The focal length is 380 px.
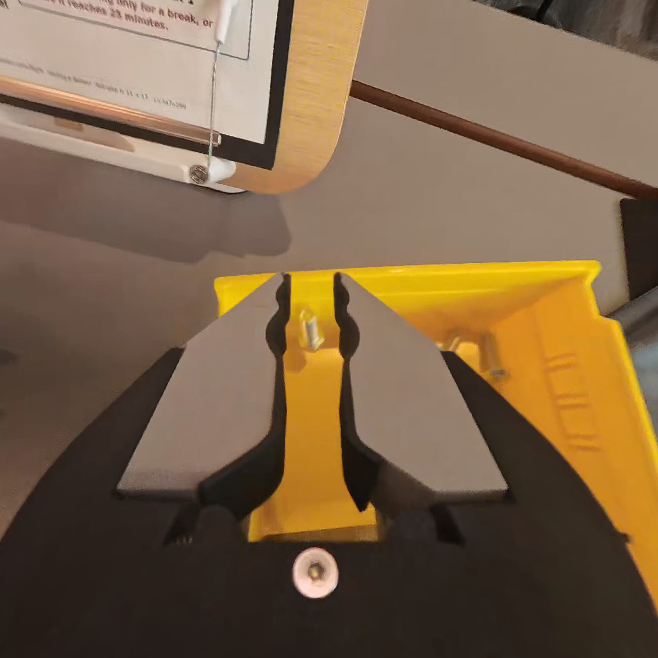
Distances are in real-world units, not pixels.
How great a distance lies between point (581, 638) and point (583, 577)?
0.011 m

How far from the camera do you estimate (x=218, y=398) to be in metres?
0.081

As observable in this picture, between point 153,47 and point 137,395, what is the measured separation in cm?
20.9

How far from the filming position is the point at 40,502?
0.200 ft

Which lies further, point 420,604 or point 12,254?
point 12,254

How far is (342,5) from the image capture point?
0.175 metres

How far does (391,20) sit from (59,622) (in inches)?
19.85

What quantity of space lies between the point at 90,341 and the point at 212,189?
0.158m

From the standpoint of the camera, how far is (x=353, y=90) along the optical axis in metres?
0.362

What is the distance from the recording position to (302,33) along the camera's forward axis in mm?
184

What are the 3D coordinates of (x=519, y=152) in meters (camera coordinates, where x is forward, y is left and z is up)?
(0.364, -0.182, 0.170)

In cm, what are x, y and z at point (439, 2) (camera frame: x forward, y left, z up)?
(39.8, -11.8, 35.2)

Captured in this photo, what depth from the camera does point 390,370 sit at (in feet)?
0.296

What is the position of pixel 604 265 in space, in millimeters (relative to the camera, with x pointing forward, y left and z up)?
(336, -237, 56)

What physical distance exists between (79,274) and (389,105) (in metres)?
0.318

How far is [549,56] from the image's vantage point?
0.391 m

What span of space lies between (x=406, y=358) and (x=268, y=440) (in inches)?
1.56

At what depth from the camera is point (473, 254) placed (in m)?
0.328

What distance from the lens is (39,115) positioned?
0.731 feet
